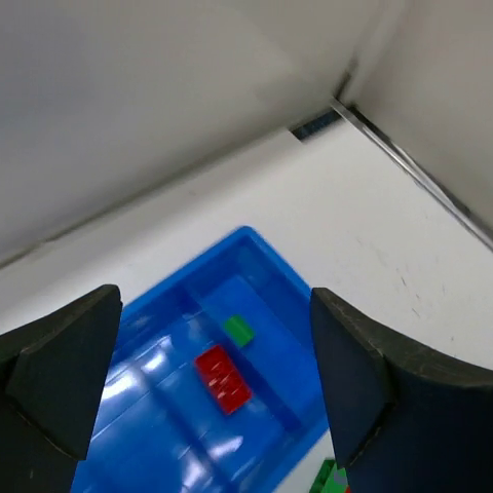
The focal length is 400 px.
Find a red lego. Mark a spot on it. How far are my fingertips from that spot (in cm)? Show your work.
Where the fingertips would meet: pixel (212, 295), depth ≈ 14.9 cm
Red lego: pixel (223, 378), depth ≈ 41.0 cm
Ahead = object depth − fingertip depth = 41.0 − 14.9 = 26.1 cm
Right of the fingertips ≈ 0.1 cm
Down from the fingertips ≈ 11.4 cm
Straight-line distance = √(ahead² + right² + down²) = √(26.1² + 0.1² + 11.4²) = 28.5 cm
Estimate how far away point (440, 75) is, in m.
0.628
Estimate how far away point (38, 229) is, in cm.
45.7
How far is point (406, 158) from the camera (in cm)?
73.1
